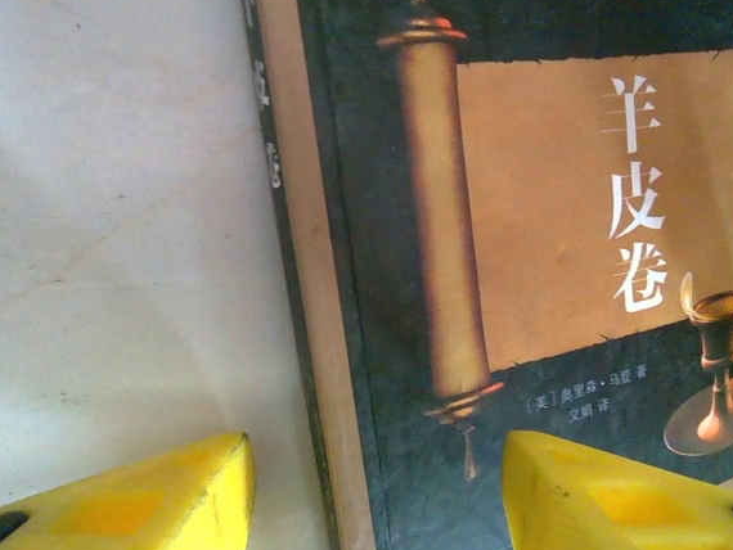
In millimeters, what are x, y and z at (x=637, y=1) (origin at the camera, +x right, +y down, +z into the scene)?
(54, -54, 98)

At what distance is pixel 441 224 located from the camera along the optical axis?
0.090 meters

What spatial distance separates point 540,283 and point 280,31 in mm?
65

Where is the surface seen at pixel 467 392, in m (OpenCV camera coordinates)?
(0.019, 0.022, 0.096)

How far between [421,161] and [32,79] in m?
0.064

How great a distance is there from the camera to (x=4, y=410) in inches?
3.24

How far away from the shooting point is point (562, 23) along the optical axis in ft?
0.307

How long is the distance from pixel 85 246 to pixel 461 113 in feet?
0.223

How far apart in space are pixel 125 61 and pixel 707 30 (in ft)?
0.380

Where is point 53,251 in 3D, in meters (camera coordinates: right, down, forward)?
(-0.051, -0.004, 0.082)

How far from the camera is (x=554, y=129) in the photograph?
0.096 m

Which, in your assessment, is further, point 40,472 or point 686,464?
point 686,464

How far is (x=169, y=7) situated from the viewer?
3.34 inches

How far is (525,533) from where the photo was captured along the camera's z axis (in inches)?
3.21

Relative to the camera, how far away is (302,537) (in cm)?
10.2

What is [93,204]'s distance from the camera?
0.084 m

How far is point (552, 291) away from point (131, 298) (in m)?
0.078

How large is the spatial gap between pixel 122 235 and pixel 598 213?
3.54 inches

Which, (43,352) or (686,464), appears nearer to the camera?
(43,352)

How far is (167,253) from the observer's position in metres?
0.088
